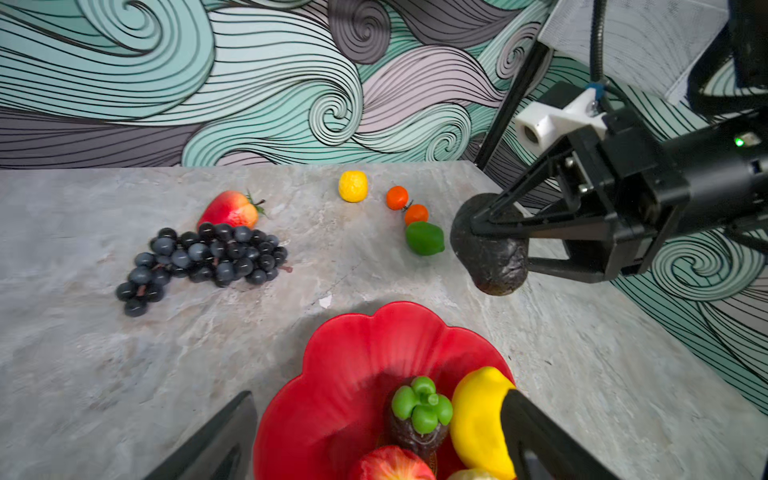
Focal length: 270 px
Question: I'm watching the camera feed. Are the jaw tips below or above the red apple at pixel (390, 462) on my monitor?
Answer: above

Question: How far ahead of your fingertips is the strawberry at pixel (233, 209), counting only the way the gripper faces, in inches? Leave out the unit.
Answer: 10.6

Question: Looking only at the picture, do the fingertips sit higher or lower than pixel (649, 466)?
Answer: higher

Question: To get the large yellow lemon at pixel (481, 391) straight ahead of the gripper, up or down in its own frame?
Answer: down

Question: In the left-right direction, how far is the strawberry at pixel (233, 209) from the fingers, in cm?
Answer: left 18.2

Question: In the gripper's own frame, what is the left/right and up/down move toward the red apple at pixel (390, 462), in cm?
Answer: right 1.0 / down 12.7

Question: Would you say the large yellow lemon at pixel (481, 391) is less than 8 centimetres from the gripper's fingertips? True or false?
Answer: false

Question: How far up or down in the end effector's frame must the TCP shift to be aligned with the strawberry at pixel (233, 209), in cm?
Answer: down 2.6

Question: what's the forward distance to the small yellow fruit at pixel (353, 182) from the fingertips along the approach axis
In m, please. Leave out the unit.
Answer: 0.404

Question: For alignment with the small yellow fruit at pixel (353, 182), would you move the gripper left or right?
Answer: left

